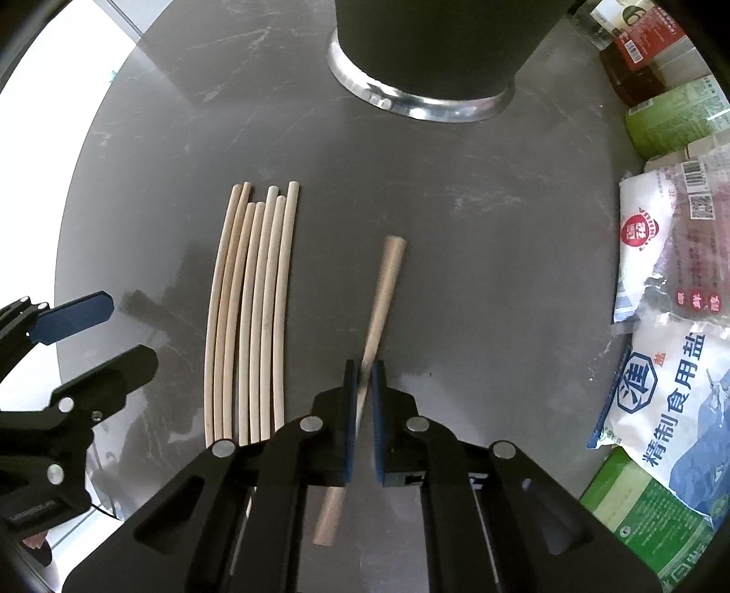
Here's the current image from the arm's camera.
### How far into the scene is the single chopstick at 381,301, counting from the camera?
~0.125 m

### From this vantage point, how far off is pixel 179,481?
~0.051 m

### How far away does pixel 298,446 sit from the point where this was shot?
~0.070 m

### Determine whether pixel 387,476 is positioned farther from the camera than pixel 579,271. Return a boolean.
false

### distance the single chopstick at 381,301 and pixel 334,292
~0.022 m

